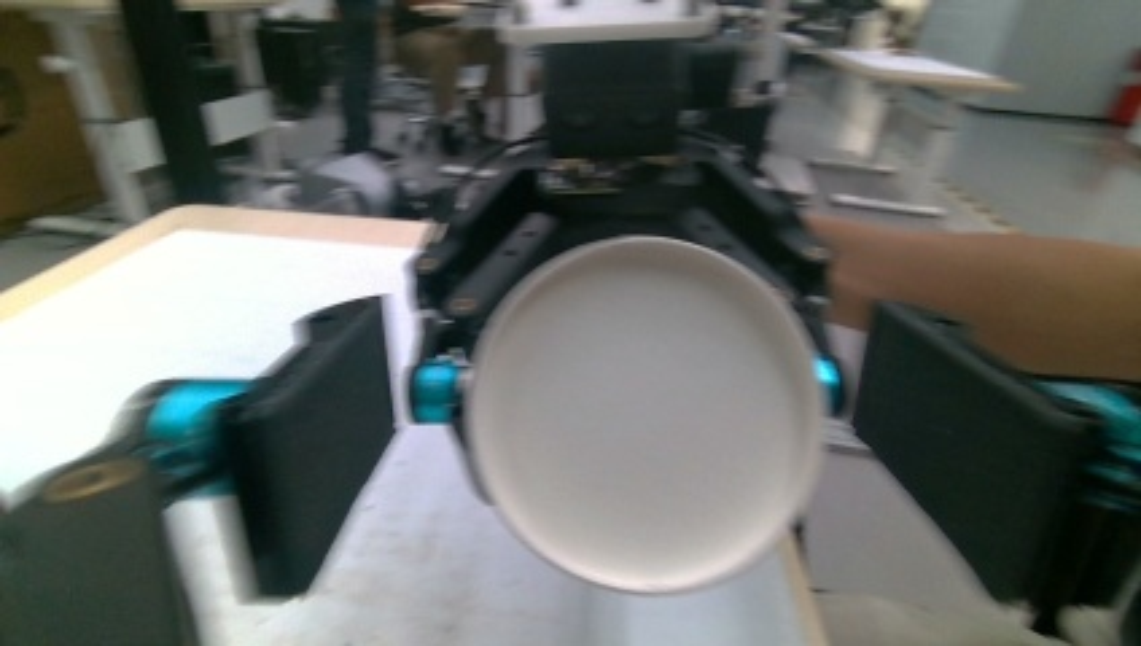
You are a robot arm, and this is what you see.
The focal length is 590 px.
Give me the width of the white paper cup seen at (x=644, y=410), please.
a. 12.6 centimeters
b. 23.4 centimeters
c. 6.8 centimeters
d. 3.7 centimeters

c.

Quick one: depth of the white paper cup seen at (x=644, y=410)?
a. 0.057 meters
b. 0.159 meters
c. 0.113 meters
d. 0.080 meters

c.

